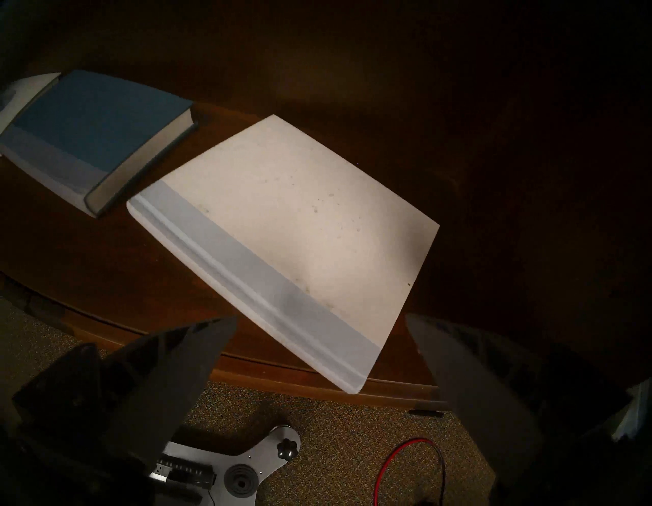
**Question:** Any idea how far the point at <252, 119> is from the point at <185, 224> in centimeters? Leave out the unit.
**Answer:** 18.7

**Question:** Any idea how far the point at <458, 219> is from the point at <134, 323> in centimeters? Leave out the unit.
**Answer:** 36.1

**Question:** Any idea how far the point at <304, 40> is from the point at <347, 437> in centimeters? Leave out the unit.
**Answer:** 104.8

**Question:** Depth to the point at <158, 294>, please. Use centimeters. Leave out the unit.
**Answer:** 18.3

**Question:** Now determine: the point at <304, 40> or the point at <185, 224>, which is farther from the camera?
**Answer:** point at <304, 40>

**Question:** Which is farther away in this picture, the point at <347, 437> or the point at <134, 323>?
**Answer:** point at <347, 437>

